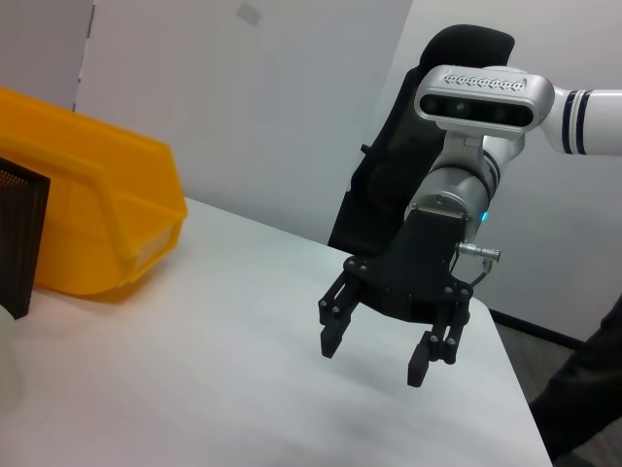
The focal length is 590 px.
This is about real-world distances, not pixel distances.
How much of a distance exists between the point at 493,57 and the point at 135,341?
77.54 inches

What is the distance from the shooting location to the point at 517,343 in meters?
2.76

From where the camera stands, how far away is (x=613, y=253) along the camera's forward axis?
269.1 centimetres

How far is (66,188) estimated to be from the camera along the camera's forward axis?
0.45m

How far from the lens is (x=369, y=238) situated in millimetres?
2002

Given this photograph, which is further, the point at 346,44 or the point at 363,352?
the point at 346,44

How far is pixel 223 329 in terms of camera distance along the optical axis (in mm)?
517

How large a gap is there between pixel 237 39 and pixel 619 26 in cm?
215.6

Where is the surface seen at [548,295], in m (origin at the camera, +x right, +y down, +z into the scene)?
(1.143, 0.276, 2.793)

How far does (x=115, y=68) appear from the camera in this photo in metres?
0.81

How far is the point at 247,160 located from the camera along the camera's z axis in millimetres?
843

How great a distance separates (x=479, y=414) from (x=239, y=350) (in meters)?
0.22

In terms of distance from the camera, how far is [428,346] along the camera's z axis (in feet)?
1.24

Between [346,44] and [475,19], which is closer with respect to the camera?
[346,44]

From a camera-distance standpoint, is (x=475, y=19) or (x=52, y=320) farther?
(x=475, y=19)

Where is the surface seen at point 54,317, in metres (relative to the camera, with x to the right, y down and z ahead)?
(-0.190, 0.062, 0.456)

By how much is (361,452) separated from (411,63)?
7.560 feet

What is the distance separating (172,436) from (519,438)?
0.977ft

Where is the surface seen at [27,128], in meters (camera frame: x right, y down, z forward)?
(-0.265, -0.103, 0.574)

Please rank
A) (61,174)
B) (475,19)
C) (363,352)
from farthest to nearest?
(475,19)
(363,352)
(61,174)

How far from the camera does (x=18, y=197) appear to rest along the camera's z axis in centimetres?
38.8

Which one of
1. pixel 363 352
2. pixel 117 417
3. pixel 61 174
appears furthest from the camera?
pixel 363 352

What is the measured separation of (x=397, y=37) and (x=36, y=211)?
0.55 meters
